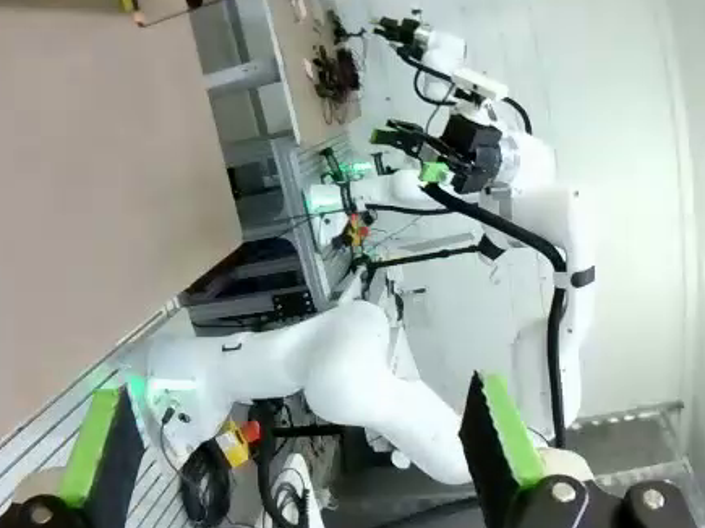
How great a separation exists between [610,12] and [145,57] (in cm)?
305.3

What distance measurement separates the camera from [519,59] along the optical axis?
3.184 m

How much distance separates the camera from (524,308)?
11.600 feet

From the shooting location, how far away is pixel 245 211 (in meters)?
2.614

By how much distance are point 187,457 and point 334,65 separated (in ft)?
5.874

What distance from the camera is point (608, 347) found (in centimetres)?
372.2

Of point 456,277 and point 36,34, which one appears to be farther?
point 456,277

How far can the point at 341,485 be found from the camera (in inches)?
152.04

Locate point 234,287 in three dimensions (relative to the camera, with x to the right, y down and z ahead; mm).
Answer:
(-525, 106, 2587)

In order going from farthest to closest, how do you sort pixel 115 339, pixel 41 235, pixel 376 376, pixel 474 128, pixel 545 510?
pixel 376 376 > pixel 474 128 > pixel 115 339 > pixel 41 235 > pixel 545 510

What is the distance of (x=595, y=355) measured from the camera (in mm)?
3760

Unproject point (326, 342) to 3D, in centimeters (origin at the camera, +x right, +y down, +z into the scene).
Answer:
(-3.9, 12.0, 89.2)

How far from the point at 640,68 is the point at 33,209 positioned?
11.153ft

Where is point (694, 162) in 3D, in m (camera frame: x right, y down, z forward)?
(2.047, -0.582, 3.074)

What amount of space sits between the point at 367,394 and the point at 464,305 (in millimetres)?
2812

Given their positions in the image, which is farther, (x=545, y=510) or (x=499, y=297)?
(x=499, y=297)

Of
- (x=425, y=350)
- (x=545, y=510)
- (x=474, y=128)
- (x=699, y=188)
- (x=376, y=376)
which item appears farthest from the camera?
(x=425, y=350)

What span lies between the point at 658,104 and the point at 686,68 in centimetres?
29.1

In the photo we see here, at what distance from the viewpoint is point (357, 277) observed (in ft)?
7.820

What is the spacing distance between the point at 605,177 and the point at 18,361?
3432 millimetres

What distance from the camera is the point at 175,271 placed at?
32.62 inches

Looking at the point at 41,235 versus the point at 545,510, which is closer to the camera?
the point at 545,510

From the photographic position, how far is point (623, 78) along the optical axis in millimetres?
3095
